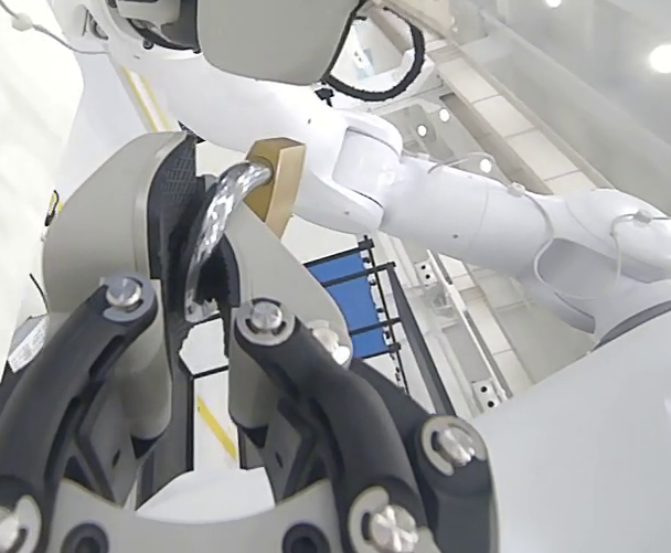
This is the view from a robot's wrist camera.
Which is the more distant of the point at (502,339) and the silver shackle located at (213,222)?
The point at (502,339)
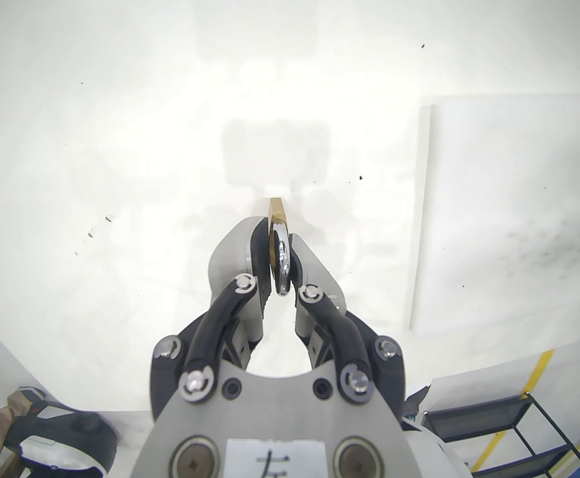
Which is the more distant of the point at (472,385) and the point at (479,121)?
The point at (472,385)
